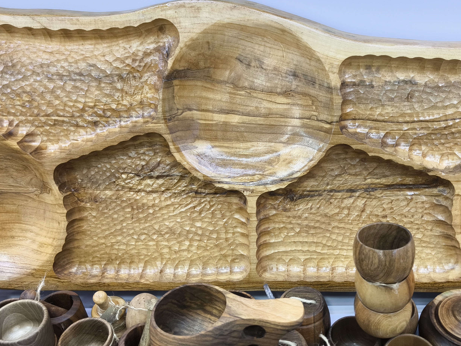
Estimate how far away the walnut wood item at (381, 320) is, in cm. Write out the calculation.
Opposite edges: (355, 314), (417, 321)
True size: about 6.7 cm
Apparent size = sqrt((417 - 355)^2 + (321 - 314)^2) = 62 px
Focal length: about 530 px
Depth = focal length * true size / apparent size = 530 * 6.7 / 62 = 57.3 cm
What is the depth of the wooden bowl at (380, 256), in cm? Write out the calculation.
Opposite edges: (352, 252), (415, 252)
True size: about 6.5 cm
Apparent size = 415 - 352 = 63 px
Depth = focal length * true size / apparent size = 530 * 6.5 / 63 = 54.7 cm
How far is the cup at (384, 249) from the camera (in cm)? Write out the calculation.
Opposite edges: (353, 252), (415, 252)
True size: about 6.5 cm
Apparent size = 415 - 353 = 62 px
Depth = focal length * true size / apparent size = 530 * 6.5 / 62 = 55.6 cm
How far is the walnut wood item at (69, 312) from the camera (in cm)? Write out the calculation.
Opposite edges: (43, 298), (60, 337)
True size: about 4.9 cm
Apparent size = sqrt((60 - 43)^2 + (337 - 298)^2) = 43 px
Depth = focal length * true size / apparent size = 530 * 4.9 / 43 = 60.4 cm
